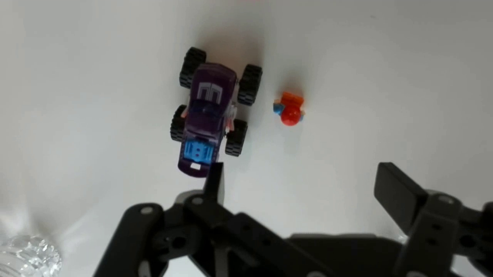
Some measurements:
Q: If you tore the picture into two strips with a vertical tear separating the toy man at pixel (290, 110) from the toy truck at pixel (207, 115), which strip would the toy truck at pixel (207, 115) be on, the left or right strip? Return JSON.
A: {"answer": "left"}
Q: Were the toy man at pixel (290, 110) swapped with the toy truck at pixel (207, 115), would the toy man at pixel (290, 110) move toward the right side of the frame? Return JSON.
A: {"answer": "no"}
